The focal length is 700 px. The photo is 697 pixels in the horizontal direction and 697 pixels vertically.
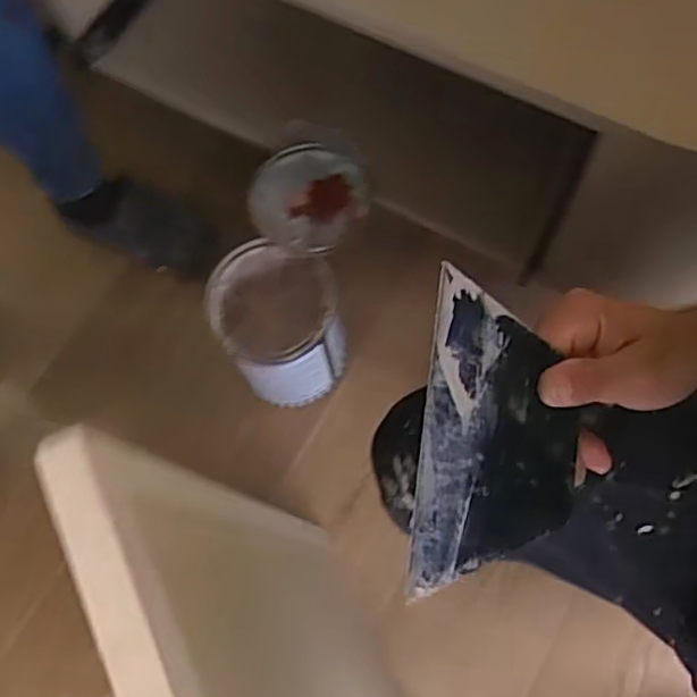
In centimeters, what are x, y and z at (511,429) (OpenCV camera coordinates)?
(7.9, 3.9, 34.1)

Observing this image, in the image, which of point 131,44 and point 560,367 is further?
point 131,44

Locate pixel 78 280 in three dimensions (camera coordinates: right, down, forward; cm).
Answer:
(-43.8, -11.0, 114.4)

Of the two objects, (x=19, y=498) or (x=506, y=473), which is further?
(x=19, y=498)

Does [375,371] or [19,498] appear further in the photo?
[19,498]

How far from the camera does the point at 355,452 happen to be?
0.966m

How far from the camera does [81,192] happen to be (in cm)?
105.6

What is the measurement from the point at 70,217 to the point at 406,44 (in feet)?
2.105

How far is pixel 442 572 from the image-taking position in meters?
0.316

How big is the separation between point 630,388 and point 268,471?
0.667m

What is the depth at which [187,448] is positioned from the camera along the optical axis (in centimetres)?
93.0

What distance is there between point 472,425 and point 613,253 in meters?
0.535

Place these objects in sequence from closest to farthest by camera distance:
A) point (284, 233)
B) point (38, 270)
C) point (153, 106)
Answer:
point (284, 233), point (153, 106), point (38, 270)

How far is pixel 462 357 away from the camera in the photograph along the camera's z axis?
1.063ft

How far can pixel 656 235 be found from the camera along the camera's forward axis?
0.768 m

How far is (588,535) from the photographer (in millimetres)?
516

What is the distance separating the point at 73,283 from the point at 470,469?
0.974 metres

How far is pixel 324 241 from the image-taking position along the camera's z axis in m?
0.898

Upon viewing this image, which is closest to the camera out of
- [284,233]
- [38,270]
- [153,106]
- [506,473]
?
[506,473]

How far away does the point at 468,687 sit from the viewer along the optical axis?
2.936 feet

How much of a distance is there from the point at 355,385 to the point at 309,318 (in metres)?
0.109

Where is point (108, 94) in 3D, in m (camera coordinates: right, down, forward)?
(-0.344, -0.364, 1.009)

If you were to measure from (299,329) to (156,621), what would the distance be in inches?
26.55
